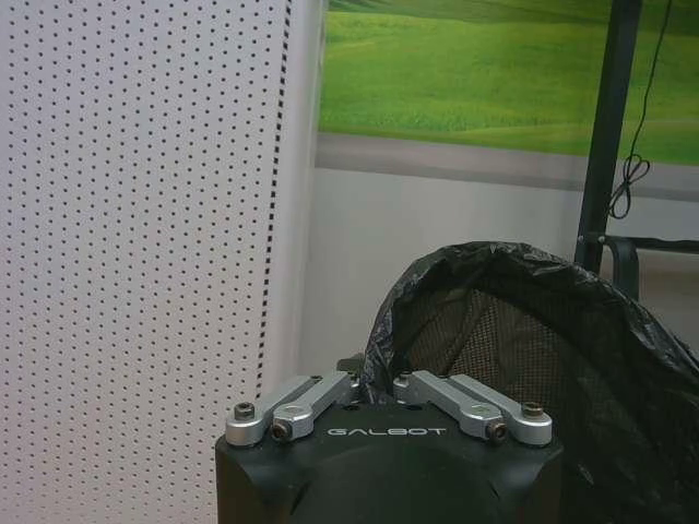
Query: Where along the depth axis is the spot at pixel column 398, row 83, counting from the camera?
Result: 1027mm
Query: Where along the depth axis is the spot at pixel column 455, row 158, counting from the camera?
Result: 1046mm
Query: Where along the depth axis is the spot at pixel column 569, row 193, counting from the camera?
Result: 1056mm
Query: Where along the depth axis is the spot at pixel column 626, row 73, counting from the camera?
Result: 888mm
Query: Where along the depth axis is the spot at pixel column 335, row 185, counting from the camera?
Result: 1053mm
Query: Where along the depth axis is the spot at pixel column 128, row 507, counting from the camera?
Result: 577mm
